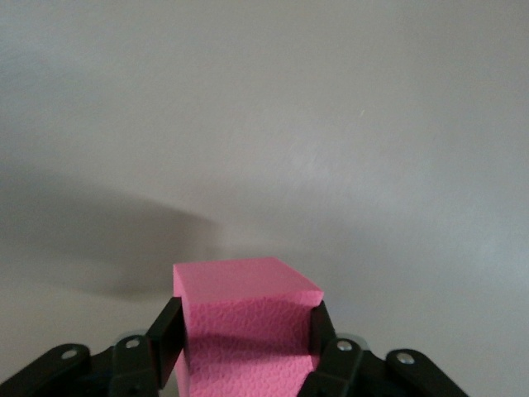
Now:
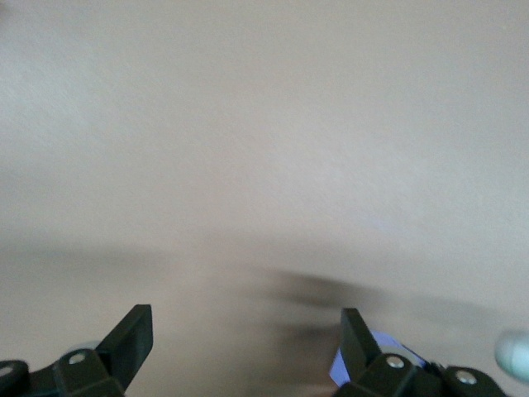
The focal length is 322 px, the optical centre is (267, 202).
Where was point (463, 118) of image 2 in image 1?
[291, 233]
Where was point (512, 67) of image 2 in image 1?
[377, 166]
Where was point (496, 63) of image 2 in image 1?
[352, 159]
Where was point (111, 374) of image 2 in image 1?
on the gripper
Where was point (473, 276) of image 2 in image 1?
out of view
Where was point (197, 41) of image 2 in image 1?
out of view
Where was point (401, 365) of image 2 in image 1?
on the gripper
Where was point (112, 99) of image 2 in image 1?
out of view
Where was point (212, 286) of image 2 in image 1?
out of view
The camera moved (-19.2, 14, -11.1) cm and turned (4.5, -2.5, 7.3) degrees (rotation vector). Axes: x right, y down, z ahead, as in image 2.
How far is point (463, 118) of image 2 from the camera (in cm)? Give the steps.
Same point in image 1: (291, 233)
Lens distortion: small
Without the rotation = (291, 233) rotated by (-4.5, 2.5, -7.3) degrees = (311, 255)
Disparity in x = 311 - 463 = -152 px
Pixels from centre = 311 - 267 = 44 px
Depth = (focal length * move right - pixels from centre * move ahead) / disparity = (322 * (-19.2) - 44 * (-11.1)) / (-152) = (-6182.4 - (-488.4)) / (-152) = -5694 / (-152) = 37.5 cm
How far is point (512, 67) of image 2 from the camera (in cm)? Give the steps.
Same point in image 1: (377, 166)
Lens distortion: small
Without the rotation = (377, 166) rotated by (-4.5, 2.5, -7.3) degrees = (388, 176)
Disparity in x = 388 - 512 = -124 px
Pixels from centre = 388 - 267 = 121 px
Depth = (focal length * move right - pixels from centre * move ahead) / disparity = (322 * (-19.2) - 121 * (-11.1)) / (-124) = (-6182.4 - (-1343.1)) / (-124) = -4839.3 / (-124) = 39.0 cm
